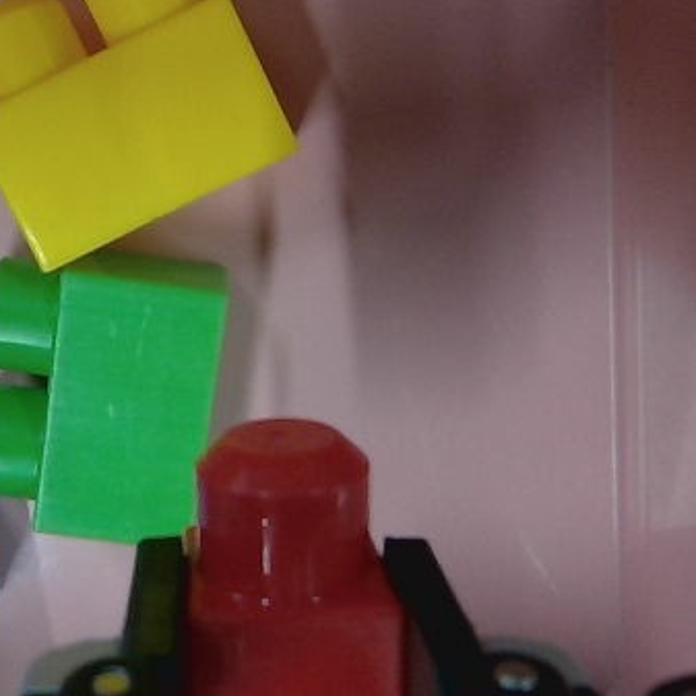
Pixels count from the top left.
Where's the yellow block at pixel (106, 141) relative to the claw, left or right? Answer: left
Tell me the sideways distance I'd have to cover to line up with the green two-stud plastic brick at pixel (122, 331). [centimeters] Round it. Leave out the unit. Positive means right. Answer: -3
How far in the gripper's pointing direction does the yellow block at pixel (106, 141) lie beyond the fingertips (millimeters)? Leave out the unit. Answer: 50
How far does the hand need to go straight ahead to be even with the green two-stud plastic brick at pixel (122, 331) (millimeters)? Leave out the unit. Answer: 54
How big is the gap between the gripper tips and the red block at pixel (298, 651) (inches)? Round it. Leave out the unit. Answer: 1
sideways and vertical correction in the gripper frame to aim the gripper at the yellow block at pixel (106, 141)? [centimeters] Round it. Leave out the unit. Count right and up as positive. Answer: (-3, 8)
